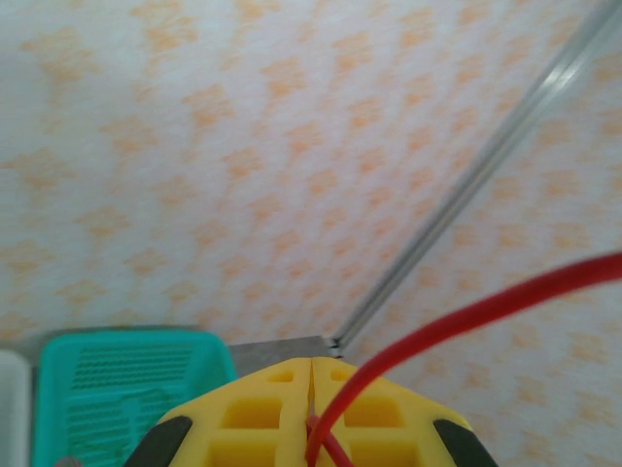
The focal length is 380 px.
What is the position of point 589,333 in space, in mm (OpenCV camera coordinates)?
(463, 161, 619)

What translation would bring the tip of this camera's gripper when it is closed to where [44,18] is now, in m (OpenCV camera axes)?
(-0.220, -0.214, 0.223)

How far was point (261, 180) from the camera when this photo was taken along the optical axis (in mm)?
542

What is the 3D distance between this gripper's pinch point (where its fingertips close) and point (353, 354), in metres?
0.946

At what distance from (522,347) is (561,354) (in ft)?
0.202

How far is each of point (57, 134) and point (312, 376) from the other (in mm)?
411

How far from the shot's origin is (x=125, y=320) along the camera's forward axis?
1.971 ft

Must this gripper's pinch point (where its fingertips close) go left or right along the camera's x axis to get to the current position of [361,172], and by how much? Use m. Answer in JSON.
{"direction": "right", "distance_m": 0.088}

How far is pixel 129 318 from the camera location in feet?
1.972

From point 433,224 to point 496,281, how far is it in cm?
16.9

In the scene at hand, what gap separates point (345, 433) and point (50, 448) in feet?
1.662

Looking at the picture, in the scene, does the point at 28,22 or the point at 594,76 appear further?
the point at 594,76

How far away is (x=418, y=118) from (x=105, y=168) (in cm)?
45.2

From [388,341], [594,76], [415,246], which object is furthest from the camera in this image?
[388,341]

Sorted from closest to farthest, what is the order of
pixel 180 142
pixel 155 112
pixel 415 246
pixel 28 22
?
pixel 28 22 → pixel 155 112 → pixel 180 142 → pixel 415 246

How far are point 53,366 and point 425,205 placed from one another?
2.227 ft

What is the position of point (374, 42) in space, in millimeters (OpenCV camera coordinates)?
(86, -241, 477)

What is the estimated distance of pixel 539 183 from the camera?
691mm

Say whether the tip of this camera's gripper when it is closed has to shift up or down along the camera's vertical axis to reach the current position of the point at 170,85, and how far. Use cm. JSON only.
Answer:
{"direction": "up", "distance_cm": 19.1}

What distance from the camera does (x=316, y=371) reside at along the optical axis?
81 mm

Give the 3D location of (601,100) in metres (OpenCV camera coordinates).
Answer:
(0.493, -0.223, 0.633)

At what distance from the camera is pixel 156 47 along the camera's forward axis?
36.9 centimetres

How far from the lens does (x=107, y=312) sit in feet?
1.871

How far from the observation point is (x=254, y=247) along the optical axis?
62.9 cm

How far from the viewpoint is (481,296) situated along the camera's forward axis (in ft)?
2.478

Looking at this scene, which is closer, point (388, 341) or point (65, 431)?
point (65, 431)

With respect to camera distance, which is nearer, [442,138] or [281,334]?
[442,138]
